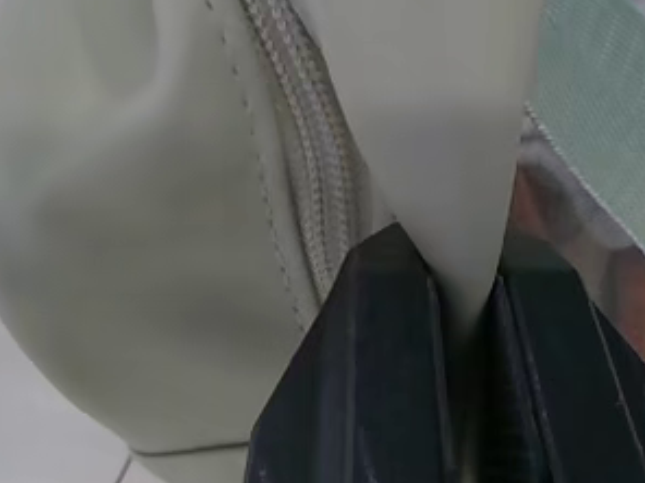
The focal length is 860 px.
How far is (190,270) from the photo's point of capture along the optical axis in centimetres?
11.2

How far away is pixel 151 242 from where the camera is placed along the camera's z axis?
111 millimetres

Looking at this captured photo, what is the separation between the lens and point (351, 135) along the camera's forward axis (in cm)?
9.2

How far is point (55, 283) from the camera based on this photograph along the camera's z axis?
4.65 inches

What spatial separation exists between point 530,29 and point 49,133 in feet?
0.216

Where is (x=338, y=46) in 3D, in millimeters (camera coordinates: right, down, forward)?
(2, -20, 86)

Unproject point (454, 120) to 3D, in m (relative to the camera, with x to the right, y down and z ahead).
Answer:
(0.012, -0.011, 0.078)

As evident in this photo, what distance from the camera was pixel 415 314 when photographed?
0.228ft

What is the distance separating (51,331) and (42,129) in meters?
0.029

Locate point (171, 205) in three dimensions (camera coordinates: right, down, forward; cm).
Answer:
(-1.9, -0.5, 10.7)

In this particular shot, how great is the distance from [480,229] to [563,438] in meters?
0.020

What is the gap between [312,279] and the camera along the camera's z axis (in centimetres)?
10.3

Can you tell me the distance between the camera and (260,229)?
0.105 meters

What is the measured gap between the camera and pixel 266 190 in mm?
101

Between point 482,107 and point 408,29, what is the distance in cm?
1.1

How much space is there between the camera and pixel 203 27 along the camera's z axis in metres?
0.097
